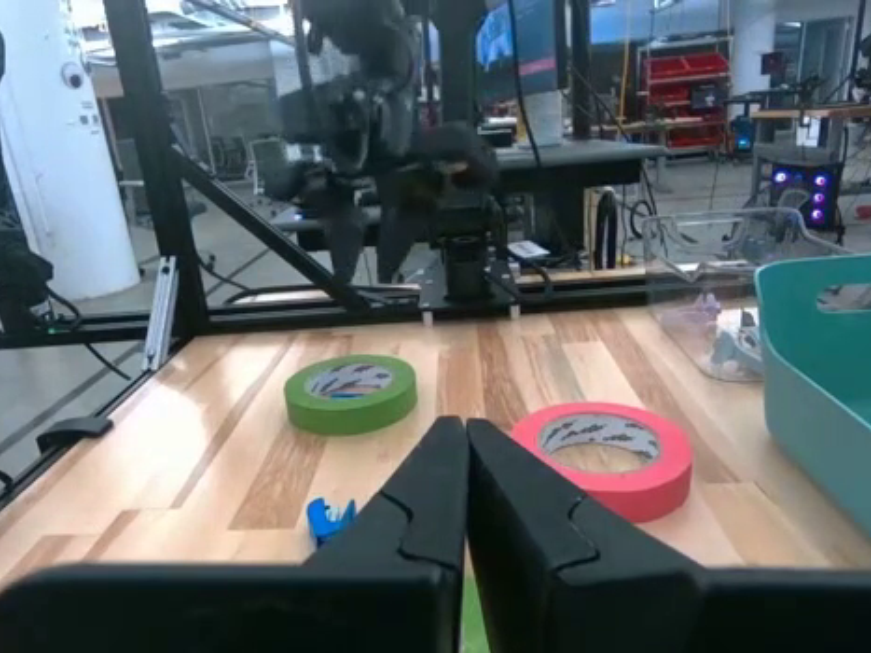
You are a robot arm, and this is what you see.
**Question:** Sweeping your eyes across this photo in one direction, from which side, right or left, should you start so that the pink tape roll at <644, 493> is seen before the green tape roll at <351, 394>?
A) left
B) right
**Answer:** B

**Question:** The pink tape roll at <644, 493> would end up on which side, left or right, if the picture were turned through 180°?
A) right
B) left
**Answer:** B

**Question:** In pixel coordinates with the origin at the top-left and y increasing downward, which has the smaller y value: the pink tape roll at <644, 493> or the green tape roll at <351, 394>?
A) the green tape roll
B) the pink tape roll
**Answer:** A

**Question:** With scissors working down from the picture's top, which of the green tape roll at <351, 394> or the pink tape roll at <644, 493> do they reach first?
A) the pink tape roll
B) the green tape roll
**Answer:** B

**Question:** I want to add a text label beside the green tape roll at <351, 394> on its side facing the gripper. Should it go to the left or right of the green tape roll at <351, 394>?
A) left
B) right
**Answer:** B

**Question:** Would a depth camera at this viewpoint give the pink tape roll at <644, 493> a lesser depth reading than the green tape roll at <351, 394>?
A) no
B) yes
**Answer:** B

